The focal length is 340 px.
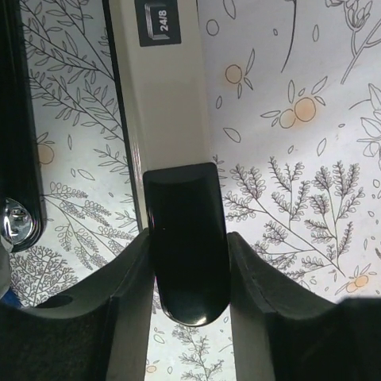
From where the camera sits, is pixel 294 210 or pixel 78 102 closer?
pixel 78 102

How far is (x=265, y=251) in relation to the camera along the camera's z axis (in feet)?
0.691

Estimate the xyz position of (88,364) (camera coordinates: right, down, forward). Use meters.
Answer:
(-0.017, 0.029, 0.056)

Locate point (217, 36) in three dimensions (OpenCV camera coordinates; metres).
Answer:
(0.012, -0.068, 0.149)

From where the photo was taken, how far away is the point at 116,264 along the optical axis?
0.336ft

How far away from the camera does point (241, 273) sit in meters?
0.098

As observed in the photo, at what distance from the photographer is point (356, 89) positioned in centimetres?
17.1

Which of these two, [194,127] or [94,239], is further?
[94,239]

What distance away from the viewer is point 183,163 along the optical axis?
0.392 ft

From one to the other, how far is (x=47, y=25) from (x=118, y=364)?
13.0cm

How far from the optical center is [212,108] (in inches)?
6.46

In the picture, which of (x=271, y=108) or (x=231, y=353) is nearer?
(x=271, y=108)

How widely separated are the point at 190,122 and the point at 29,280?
14.2 cm

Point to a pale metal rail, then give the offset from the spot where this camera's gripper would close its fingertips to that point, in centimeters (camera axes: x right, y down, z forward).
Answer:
(168, 111), offset (-0.9, -4.7, -3.5)

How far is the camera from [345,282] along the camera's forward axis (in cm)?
23.6

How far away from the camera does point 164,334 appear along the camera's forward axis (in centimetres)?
23.2

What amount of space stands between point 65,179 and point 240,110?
0.304 feet

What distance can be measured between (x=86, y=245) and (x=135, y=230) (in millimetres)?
28
